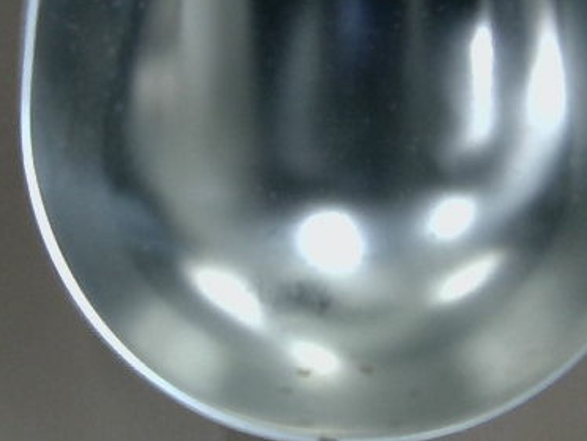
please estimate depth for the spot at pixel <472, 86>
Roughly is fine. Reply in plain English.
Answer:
Somewhere near 15 cm.
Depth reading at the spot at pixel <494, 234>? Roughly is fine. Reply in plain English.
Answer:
I'd say 14 cm.
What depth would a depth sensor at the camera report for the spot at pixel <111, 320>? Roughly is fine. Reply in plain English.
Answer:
It's about 13 cm away.
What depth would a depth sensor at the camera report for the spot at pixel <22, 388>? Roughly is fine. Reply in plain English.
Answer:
It's 18 cm away.
